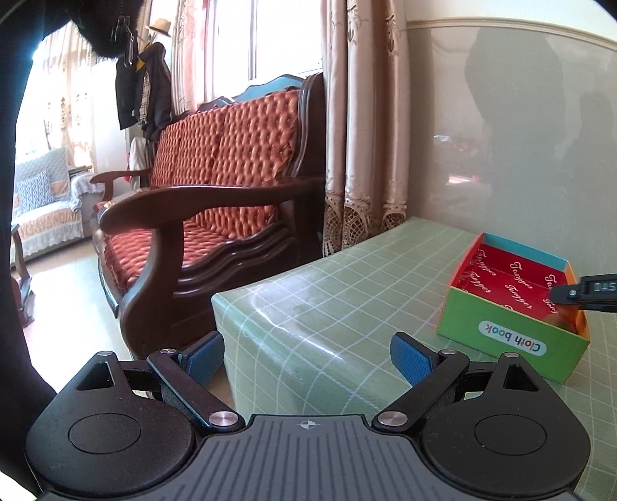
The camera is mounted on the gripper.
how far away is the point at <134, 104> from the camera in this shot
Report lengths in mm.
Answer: 1608 mm from the camera.
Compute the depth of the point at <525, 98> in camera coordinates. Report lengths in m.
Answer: 0.419 m from the camera.
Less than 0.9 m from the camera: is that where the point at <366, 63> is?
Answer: yes
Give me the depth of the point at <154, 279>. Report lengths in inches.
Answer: Estimated at 21.8 in.
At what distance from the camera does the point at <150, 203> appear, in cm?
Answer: I'd estimate 47.9 cm.
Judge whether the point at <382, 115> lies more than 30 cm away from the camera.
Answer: yes
